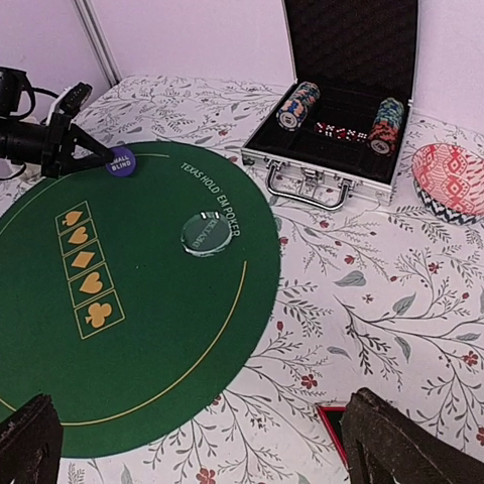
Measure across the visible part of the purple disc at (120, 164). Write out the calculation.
Actual span ~ 4.2 cm
Endpoints: (117, 176), (126, 149)
Span in the image = sqrt((126 - 117)**2 + (176 - 149)**2) = 28 px
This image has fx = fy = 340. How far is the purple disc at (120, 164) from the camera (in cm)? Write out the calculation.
Depth = focal length * actual span / span in the image = 340 * 4.2 / 28 = 51.0 cm
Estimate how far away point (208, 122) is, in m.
0.563
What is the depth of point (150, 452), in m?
0.267
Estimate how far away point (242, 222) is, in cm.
40.5
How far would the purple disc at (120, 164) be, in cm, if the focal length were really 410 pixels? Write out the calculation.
Depth = focal length * actual span / span in the image = 410 * 4.2 / 28 = 61.5 cm
